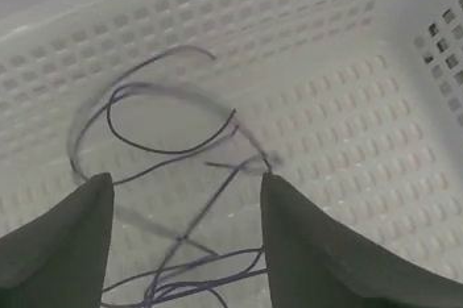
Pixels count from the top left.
| the white basket @ (406, 36) ahead of fingertips along the gripper's pointing direction | 7 in |
| end effector lateral offset to the white basket @ (406, 36) | 6 in right |
